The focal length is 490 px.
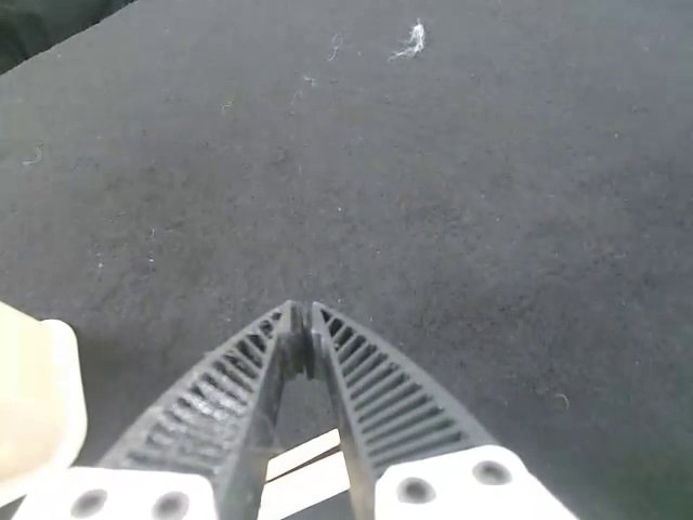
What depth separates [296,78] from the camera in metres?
0.266

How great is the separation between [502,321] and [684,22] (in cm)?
16.6

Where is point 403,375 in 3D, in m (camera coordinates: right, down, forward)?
(0.013, 0.026, 0.103)

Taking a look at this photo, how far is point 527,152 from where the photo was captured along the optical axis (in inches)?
8.10

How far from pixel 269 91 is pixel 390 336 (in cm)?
15.6

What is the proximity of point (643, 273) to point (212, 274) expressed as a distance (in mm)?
168

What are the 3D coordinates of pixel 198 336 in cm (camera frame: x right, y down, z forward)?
(-5.9, 3.4, 20.4)

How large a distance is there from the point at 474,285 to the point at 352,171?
78 millimetres

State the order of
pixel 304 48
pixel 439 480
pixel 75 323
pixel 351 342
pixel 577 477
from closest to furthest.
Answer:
1. pixel 439 480
2. pixel 351 342
3. pixel 577 477
4. pixel 75 323
5. pixel 304 48

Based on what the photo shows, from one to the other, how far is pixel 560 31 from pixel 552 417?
0.178 m

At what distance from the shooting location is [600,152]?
7.76 inches

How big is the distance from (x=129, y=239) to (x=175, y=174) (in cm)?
4.1

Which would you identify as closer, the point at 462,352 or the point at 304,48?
the point at 462,352

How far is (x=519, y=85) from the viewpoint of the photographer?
8.83 inches

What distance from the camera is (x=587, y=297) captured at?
0.171 metres

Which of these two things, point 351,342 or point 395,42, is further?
point 395,42

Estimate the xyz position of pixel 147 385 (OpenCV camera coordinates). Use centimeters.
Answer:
(-7.8, 5.3, 19.9)

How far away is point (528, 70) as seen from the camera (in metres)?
0.227

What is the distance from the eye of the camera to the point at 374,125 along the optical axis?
0.771 ft

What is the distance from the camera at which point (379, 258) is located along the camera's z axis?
0.653ft

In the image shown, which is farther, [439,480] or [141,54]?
[141,54]

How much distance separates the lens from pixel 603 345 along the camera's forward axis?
0.163 metres

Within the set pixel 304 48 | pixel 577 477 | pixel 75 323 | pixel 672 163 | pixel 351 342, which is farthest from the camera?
pixel 304 48
